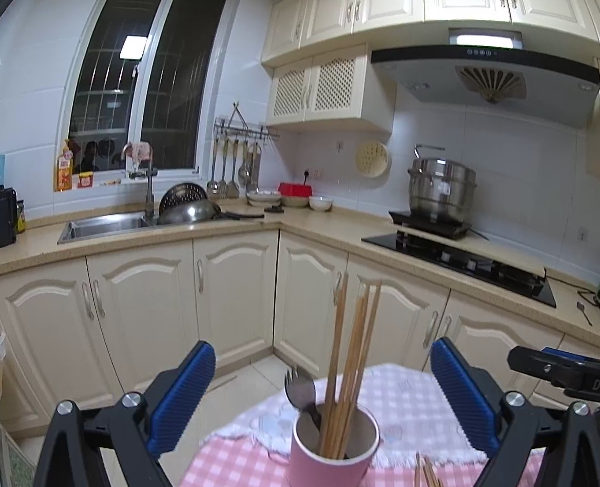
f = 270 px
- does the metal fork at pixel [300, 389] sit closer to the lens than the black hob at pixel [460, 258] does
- Yes.
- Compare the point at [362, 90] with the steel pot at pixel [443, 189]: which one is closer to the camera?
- The steel pot at pixel [443, 189].
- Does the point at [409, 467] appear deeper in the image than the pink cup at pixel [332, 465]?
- Yes.
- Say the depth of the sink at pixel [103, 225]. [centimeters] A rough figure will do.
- Roughly 97 cm.
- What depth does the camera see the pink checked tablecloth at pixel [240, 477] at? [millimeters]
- Roughly 215 mm.
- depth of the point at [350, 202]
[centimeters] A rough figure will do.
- Roughly 165 cm.
